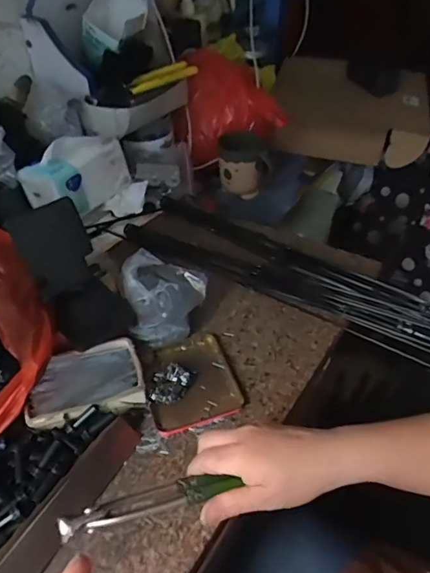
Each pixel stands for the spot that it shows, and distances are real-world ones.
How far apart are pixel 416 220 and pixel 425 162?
0.16 meters

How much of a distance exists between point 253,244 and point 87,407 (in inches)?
14.07

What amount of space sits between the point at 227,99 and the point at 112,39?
222 millimetres

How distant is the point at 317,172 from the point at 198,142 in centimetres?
35.1

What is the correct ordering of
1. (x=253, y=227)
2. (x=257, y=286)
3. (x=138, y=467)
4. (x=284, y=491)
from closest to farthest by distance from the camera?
(x=284, y=491)
(x=138, y=467)
(x=257, y=286)
(x=253, y=227)

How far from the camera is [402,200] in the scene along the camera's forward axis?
52.75 inches

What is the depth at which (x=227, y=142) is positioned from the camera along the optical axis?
3.169 feet

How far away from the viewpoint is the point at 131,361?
601mm

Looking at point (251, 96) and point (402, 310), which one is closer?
point (402, 310)

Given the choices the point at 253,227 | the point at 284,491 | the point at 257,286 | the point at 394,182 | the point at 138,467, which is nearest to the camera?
the point at 284,491

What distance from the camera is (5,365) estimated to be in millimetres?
556

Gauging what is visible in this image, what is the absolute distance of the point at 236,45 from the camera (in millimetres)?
1110

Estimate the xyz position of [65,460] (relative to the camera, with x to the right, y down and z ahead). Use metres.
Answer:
(-0.152, 0.177, 0.514)

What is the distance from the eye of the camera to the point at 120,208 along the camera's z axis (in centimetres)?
82.5

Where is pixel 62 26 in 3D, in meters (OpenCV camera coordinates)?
(-0.259, -0.441, 0.886)

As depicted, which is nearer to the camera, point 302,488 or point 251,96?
point 302,488

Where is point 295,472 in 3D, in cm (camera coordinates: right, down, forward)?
(6.1, 14.1, 38.1)

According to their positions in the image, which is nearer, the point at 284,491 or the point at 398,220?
the point at 284,491

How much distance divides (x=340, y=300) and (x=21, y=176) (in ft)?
1.64

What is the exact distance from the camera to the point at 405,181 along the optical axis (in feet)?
4.29

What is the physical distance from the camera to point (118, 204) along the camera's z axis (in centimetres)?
82.8

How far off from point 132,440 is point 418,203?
3.548ft

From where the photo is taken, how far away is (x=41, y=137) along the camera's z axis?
2.635 ft
